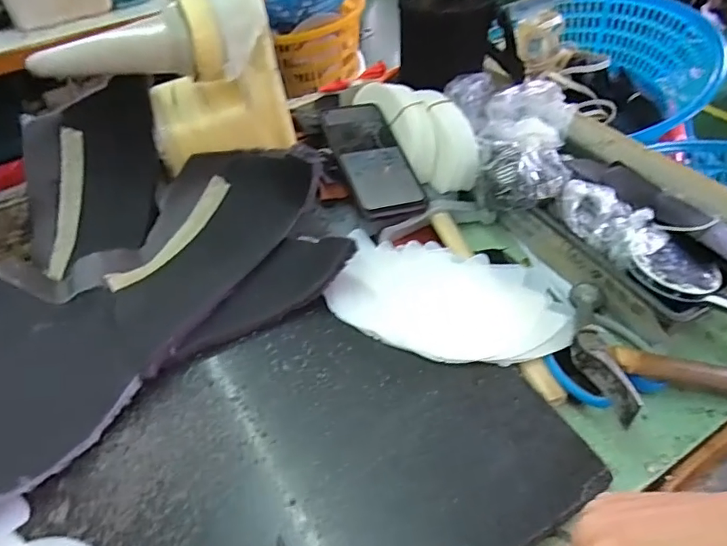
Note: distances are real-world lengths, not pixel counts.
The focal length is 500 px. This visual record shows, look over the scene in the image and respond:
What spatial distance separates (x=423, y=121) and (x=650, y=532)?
47.9 centimetres

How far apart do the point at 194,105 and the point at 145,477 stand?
1.094ft

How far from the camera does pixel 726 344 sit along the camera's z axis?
0.452 m

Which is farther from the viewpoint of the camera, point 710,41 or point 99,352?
point 710,41

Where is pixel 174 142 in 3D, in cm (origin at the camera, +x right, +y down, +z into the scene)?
(-17.8, -12.3, 47.4)

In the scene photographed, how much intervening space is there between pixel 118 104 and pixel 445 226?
0.385 metres

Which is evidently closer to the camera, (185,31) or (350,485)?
(350,485)

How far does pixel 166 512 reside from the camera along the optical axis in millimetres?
347

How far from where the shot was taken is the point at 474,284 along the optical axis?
46.0cm

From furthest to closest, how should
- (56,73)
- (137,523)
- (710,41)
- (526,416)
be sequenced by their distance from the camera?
(710,41), (56,73), (526,416), (137,523)

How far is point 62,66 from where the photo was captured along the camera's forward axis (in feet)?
1.387

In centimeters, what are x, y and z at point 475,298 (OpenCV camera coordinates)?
(10.0, 2.3, 44.8)

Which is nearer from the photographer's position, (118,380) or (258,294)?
(118,380)

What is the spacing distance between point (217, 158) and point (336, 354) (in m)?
0.232

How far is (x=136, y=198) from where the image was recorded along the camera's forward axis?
581 mm

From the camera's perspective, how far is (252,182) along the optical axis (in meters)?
0.500

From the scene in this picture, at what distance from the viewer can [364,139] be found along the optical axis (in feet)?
1.852

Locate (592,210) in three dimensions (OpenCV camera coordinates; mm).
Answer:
(219, -60, 482)

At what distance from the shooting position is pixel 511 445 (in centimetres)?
36.7

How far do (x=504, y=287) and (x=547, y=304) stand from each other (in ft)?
0.133

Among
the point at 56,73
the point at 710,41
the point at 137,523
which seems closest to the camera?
the point at 137,523

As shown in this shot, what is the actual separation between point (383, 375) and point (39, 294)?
31.6cm

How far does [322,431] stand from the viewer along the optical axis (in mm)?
379
